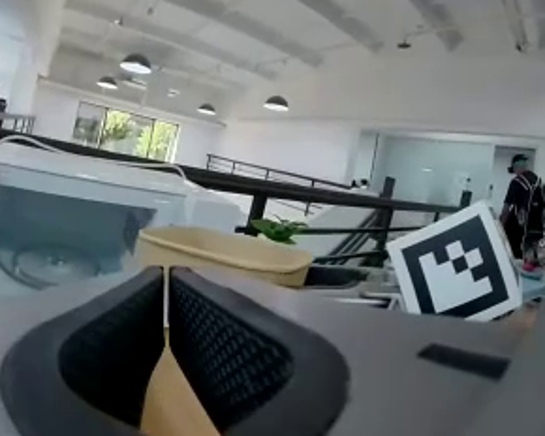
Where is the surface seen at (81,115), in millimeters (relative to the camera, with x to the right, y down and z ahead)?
(-3633, -1865, 4411)

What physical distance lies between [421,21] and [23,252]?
5.66 meters

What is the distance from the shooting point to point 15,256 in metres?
0.42

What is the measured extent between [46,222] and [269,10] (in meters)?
5.27

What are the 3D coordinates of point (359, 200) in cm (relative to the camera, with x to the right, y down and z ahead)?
(57.8, -10.3, 200.4)

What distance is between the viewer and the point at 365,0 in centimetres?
371.6

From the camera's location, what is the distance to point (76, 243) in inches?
21.75

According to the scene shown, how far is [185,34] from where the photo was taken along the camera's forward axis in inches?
193.47

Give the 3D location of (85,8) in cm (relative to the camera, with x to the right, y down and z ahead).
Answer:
(-334.4, -390.6, 356.6)

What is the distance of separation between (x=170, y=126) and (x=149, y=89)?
910 millimetres

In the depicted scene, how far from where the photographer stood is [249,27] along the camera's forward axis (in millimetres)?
4678

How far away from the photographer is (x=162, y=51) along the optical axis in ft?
16.09

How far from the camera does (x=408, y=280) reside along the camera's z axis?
18.8 centimetres

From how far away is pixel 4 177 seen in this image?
11.06 inches

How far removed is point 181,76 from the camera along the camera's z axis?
5.26m
